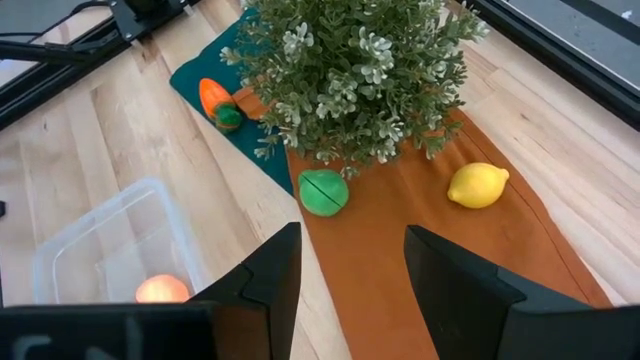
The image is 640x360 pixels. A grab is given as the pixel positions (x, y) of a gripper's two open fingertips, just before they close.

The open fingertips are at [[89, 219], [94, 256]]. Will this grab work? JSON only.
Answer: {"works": true}

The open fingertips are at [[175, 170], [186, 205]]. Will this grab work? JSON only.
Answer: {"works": false, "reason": "slips"}

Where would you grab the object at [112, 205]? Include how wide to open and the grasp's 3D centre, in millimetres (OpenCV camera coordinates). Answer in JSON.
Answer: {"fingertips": [[165, 221], [196, 202]], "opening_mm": 43, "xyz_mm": [-158, 34, 377]}

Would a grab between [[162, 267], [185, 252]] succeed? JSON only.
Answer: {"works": false, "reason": "misses"}

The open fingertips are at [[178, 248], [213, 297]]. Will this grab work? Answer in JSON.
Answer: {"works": false, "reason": "blocked"}

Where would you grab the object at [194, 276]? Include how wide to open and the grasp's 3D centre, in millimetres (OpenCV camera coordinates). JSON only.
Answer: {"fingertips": [[186, 278], [209, 261]], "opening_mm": 33, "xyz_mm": [-136, 99, 370]}

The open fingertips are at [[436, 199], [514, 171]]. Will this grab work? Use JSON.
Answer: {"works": true}

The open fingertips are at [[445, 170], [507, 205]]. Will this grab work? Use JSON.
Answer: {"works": true}

